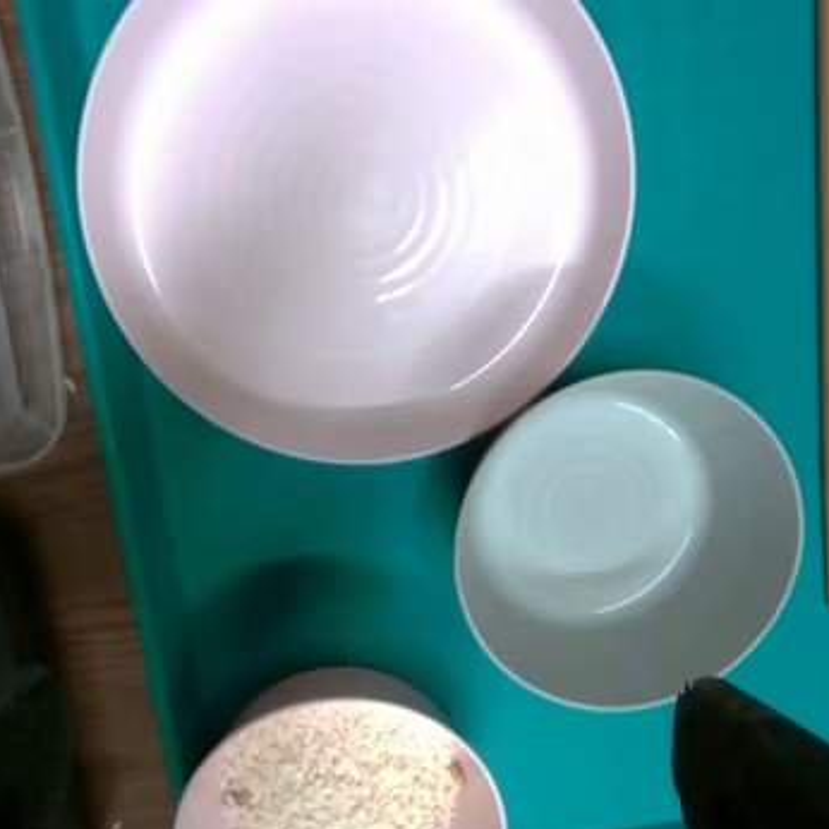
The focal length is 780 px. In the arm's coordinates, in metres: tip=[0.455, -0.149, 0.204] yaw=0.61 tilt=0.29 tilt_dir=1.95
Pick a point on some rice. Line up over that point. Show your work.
Rice: at (343, 777)
Where the gripper would land: (337, 435)
Gap right in the picture ≈ 0.003 m
Gap up in the picture ≈ -0.142 m
Picture right, in the arm's axes = (cos(yaw), sin(yaw)) = (cos(0.61), sin(0.61)) = (0.820, 0.573)
Picture up, in the arm's axes = (-sin(yaw), cos(yaw)) = (-0.573, 0.820)
Move = gap right * picture right + gap up * picture up = 0.003 * (0.820, 0.573) + (-0.142) * (-0.573, 0.820) = (0.084, -0.115) m
Goal = tip + move = (0.455, -0.149) + (0.084, -0.115) = (0.539, -0.264) m
Distance to move = sqrt(0.084^2 + (-0.115)^2) = 0.142 m
Lined up before the move (within 0.02 m)? 0.142 >= 0.02, so no
